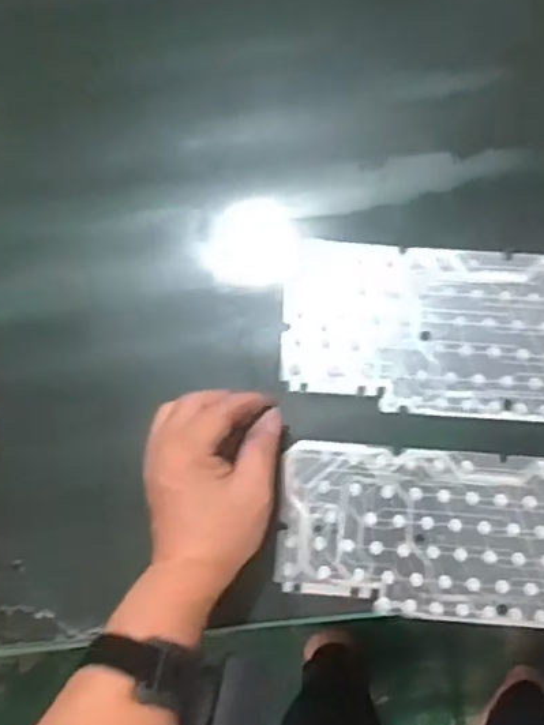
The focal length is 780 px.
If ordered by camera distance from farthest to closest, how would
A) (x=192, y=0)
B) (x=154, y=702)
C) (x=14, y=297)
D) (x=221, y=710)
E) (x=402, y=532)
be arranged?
(x=221, y=710), (x=192, y=0), (x=14, y=297), (x=402, y=532), (x=154, y=702)

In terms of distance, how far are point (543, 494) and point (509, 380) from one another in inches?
3.07

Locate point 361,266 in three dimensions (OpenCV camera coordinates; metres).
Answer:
(0.061, -0.064, 0.530)

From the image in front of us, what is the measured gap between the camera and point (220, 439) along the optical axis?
0.471 meters

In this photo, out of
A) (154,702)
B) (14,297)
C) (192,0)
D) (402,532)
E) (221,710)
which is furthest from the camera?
(221,710)

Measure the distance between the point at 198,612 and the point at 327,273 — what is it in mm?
235

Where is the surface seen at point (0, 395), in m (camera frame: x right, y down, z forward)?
(-0.180, 0.024, 0.543)

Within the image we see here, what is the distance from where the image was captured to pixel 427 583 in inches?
19.59

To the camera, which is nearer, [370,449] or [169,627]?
[169,627]

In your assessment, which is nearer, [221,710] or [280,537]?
[280,537]

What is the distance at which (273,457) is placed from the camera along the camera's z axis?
47.5 cm

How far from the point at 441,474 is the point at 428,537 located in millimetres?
42

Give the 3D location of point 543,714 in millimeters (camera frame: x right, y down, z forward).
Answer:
(403, 525, 1101)

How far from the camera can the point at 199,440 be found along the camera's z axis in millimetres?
464

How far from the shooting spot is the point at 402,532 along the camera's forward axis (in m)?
0.506

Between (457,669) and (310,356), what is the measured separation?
87.7 centimetres

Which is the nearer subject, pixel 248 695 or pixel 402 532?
pixel 402 532

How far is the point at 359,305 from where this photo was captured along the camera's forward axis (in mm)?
525

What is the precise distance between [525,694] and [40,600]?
84.6 cm

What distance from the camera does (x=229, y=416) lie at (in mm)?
485

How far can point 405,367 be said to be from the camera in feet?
1.694

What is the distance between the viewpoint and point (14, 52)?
0.596 m

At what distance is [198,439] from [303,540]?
0.105 meters
